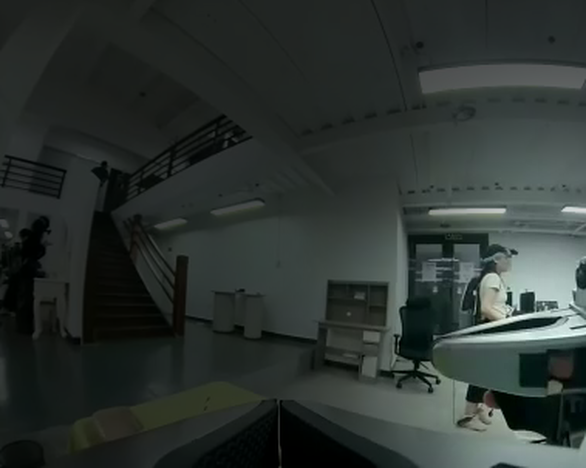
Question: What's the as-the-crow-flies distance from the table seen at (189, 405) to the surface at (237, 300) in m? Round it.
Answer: 3.6

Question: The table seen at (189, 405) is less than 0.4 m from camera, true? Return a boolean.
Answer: False

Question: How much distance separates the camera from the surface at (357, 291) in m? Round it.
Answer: 3.1

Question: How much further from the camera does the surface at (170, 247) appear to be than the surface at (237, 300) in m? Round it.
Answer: 1.5

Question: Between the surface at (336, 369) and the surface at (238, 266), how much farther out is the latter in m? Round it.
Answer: 1.4

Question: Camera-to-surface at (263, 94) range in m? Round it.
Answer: 2.1

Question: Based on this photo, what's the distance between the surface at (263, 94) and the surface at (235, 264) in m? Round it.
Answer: 3.1

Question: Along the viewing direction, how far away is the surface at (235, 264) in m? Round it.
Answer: 4.4

